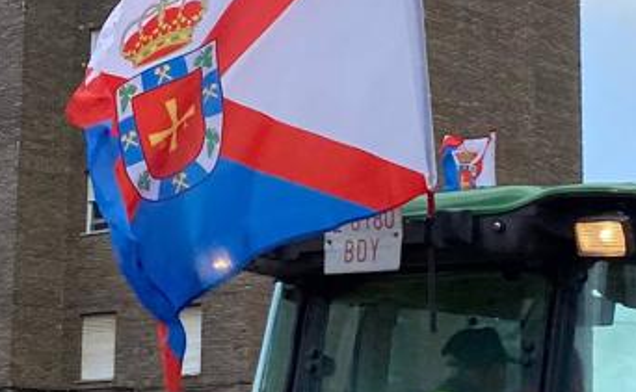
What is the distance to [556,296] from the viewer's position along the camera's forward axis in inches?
174

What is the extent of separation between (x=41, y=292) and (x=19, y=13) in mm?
4576

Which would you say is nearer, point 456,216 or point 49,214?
point 456,216

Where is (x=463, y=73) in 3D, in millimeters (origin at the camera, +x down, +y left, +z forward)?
(-2003, -2378, 28509)

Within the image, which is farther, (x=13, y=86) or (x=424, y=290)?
(x=13, y=86)

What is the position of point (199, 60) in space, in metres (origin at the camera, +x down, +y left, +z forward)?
(-0.40, 0.35, 5.13)

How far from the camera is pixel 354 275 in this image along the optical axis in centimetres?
498

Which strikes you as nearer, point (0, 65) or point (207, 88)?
point (207, 88)

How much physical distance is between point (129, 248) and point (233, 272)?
0.46 m

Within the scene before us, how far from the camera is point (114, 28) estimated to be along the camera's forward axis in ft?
18.4

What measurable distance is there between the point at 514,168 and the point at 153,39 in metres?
24.3

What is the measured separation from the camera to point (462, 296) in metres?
4.67

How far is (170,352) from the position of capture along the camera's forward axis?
17.0ft

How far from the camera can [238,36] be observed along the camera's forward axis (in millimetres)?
5114

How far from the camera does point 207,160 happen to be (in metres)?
4.97

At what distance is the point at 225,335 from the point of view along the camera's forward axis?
82.1ft

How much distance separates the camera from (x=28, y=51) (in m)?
28.0

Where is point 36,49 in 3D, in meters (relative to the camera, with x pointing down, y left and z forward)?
(-2.41, 4.61, 28.19)

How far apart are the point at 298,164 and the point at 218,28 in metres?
0.64

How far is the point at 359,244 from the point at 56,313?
77.3ft

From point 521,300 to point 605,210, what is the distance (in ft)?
1.18
